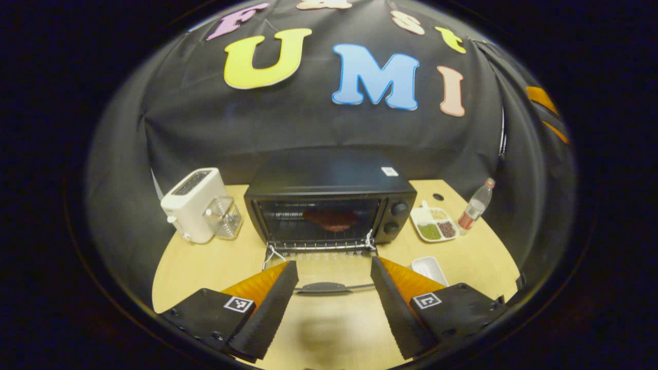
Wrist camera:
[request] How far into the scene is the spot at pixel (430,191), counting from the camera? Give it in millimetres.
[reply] approx. 620 mm
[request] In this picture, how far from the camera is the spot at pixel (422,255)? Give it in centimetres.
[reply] approx. 36 cm
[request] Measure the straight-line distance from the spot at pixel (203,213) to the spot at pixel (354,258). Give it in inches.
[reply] approx. 16 in
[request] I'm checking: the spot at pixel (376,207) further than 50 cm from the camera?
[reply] no
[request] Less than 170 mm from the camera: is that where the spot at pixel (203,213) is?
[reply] no
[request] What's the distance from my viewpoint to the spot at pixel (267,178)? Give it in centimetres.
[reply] approx. 33 cm
